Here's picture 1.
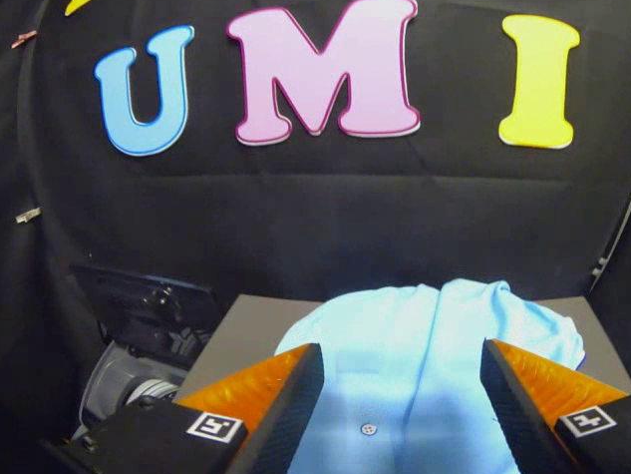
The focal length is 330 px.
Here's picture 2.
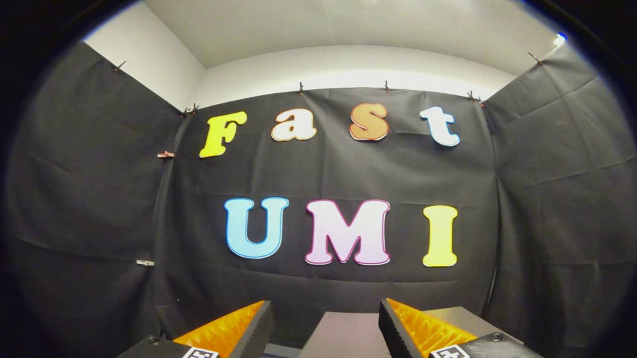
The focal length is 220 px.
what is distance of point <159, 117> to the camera roughly 1141 millimetres
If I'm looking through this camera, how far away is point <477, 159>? roughly 905 millimetres
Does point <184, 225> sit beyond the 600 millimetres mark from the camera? yes
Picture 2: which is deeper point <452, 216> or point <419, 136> point <419, 136>
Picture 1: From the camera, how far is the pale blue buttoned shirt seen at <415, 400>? roughly 184 millimetres
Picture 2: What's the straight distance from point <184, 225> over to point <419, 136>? roughly 1322 millimetres
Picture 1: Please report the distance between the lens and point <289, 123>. roughly 586 millimetres
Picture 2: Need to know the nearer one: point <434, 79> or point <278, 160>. point <278, 160>
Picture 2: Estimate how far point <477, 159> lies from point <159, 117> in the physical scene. roughly 1890 millimetres
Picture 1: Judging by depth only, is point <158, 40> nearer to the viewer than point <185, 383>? no
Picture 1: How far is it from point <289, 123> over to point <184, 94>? roughly 255 millimetres
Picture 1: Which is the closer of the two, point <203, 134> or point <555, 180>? point <555, 180>
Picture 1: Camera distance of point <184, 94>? roughly 594 millimetres
